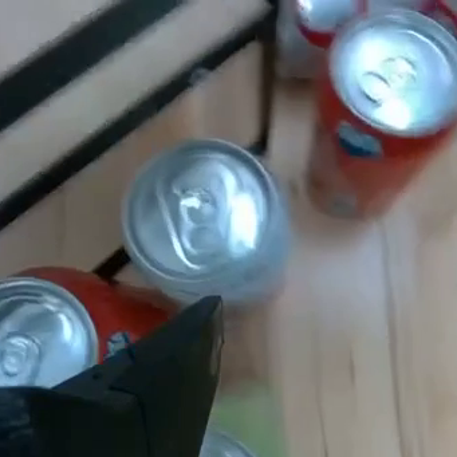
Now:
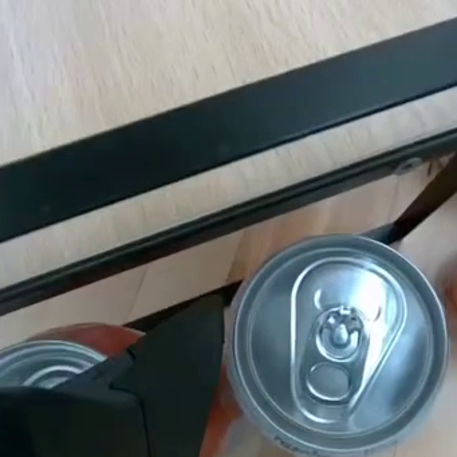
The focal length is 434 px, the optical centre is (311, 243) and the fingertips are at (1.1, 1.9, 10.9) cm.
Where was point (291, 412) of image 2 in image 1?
[187, 269]
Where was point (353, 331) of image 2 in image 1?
[207, 201]
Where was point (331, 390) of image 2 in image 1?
[209, 246]
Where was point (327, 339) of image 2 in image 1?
[192, 214]
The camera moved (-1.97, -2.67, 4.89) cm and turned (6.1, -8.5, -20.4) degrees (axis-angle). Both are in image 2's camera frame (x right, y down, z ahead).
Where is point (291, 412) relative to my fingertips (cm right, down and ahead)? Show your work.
In image 1: (187, 269)
Lens distortion: small
With the camera's turn undone = (187, 269) rotated by (-6.1, 8.5, 20.4) degrees = (243, 281)
Shift in y = 281 - 412 = -131 px
Pixels from centre = 281 - 243 = 38 px
Depth = (focal length * move down - pixels from centre * move ahead) / shift = (434 * (-2.67) - 38 * 4.89) / (-131) = (-1158.78 - 185.82) / (-131) = -1344.6 / (-131) = 10.3 cm
Right of the camera = (x - centre x) * depth / focal length = (291 - 311) * 10.3 / 434 = -0.5 cm
Down from the camera = (y - centre y) * depth / focal length = (412 - 243) * 10.3 / 434 = 4.0 cm
Offset = (right, down, depth) - fingertips = (-0.5, 4.0, 10.3) - (1.1, 1.9, 10.9) = (-1.6, 2.1, -0.6) cm
Between the fingers? no
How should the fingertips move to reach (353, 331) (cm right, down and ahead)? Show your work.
In image 1: (207, 201)
Lens distortion: small
With the camera's turn undone = (207, 201) rotated by (-6.1, 8.5, 20.4) degrees = (285, 225)
Shift in y = 225 - 331 = -106 px
Pixels from centre = 225 - 243 = -18 px
Depth = (focal length * move down - pixels from centre * move ahead) / shift = (434 * (-2.67) - (-18) * 4.89) / (-106) = (-1158.78 - (-88.02)) / (-106) = -1070.76 / (-106) = 10.1 cm
Right of the camera = (x - centre x) * depth / focal length = (353 - 311) * 10.1 / 434 = 1.0 cm
Down from the camera = (y - centre y) * depth / focal length = (331 - 243) * 10.1 / 434 = 2.0 cm
Offset = (right, down, depth) - fingertips = (1.0, 2.0, 10.1) - (1.1, 1.9, 10.9) = (-0.1, 0.1, -0.8) cm
Between the fingers? yes
